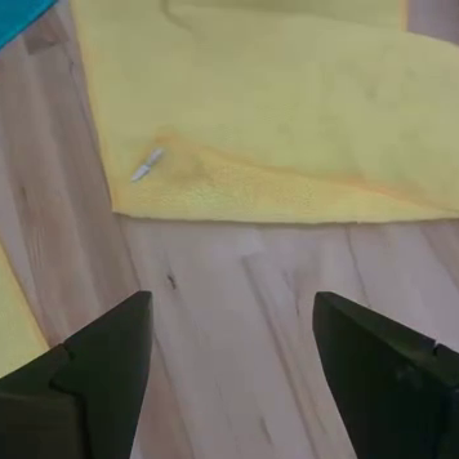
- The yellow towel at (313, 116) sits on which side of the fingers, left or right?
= right
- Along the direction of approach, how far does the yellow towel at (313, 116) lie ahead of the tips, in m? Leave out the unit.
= 0.242
